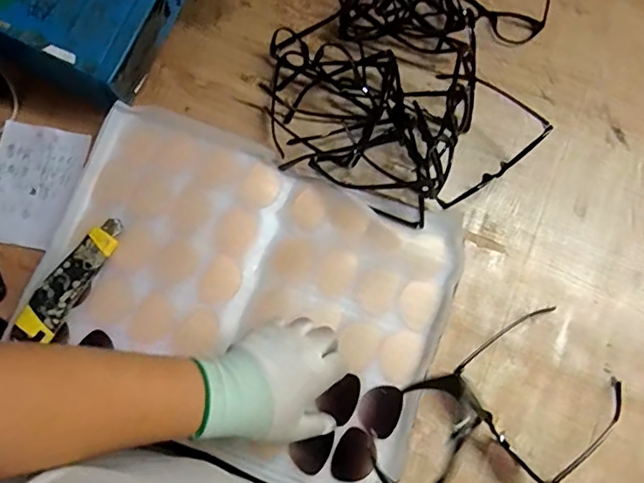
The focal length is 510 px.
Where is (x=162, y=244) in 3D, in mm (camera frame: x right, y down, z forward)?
(-172, 3, 552)

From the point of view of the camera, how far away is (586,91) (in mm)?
630

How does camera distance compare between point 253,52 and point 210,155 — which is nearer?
point 210,155

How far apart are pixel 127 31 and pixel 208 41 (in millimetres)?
121

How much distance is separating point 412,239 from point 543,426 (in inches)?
9.68

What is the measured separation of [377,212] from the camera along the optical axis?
556mm

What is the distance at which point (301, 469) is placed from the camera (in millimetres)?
503

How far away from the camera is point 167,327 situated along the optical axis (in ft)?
1.759

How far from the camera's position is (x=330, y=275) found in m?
0.546

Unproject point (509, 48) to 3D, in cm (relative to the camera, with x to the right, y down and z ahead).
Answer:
(23.6, -24.3, 64.3)

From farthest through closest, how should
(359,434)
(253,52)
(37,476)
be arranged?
1. (253,52)
2. (359,434)
3. (37,476)

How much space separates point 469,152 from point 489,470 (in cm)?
35.4

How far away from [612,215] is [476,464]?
32.4 cm

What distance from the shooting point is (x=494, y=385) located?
556mm

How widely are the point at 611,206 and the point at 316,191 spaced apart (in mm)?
348

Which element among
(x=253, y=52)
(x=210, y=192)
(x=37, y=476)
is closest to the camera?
(x=37, y=476)

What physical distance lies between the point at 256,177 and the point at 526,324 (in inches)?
13.46

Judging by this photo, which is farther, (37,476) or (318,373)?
(318,373)

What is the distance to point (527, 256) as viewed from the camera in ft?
1.920

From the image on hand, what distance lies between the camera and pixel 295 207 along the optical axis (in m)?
0.564

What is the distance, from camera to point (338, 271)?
546 millimetres

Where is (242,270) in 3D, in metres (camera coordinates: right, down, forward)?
(-0.086, 0.032, 0.553)
